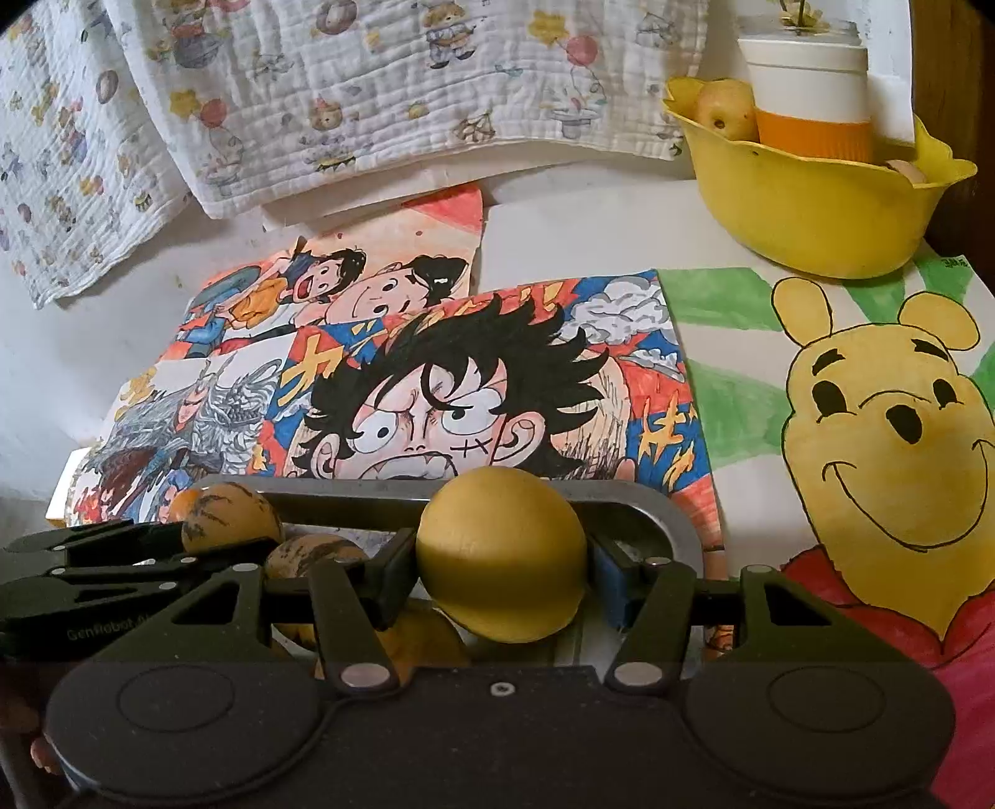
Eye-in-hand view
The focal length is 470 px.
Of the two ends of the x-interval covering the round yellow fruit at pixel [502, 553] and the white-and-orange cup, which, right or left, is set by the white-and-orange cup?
right
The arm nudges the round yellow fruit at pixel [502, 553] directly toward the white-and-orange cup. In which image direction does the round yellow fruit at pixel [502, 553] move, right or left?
right
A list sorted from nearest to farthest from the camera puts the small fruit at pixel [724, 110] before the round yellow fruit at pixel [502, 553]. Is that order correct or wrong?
wrong
